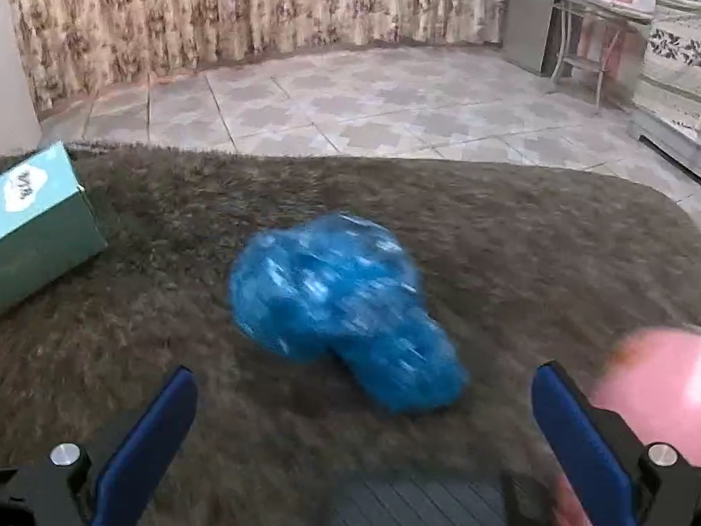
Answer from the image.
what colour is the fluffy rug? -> the rug is a greyish brown.
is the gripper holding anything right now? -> no, its jaws are open and not holding anything.
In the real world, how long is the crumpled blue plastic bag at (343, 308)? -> 9.4 cm
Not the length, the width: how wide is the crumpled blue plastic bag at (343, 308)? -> 5.1 cm
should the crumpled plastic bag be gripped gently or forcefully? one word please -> gently
